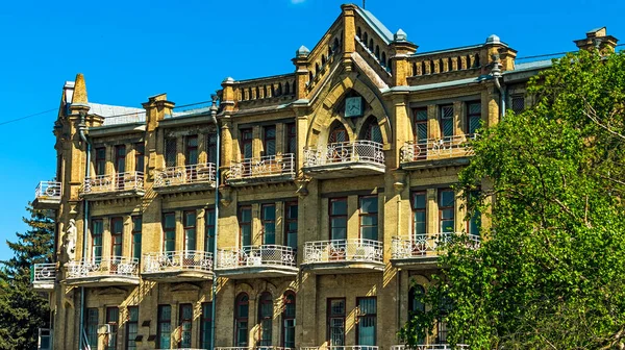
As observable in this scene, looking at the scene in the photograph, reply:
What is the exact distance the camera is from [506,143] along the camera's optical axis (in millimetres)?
43812

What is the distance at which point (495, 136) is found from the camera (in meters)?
44.4

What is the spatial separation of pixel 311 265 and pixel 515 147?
15522 mm

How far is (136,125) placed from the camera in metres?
65.2

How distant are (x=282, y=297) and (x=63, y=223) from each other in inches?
536

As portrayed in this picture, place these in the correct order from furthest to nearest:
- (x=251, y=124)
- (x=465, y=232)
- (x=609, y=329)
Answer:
1. (x=251, y=124)
2. (x=465, y=232)
3. (x=609, y=329)

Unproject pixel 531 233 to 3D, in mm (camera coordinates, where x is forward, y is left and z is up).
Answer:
(42531, -6399, -1717)

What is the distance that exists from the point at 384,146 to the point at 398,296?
5.95 metres

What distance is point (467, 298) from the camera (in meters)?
43.6

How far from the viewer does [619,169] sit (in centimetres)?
4488

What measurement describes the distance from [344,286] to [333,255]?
4.51 ft

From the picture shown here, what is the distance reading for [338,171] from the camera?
57312 mm

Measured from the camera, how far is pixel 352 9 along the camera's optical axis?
59250mm

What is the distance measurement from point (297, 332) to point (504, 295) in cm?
1691

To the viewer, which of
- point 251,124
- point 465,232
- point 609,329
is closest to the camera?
point 609,329

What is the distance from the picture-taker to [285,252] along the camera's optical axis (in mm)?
59594

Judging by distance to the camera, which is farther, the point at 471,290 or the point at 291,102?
the point at 291,102

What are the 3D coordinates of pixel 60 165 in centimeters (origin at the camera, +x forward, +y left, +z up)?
(7006, 1209, 48)

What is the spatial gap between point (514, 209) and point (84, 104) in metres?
29.1

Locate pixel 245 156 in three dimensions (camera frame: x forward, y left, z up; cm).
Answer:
(6228, 287, 78)

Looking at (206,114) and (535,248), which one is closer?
(535,248)

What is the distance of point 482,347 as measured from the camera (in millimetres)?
42969

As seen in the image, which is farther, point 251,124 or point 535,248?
point 251,124
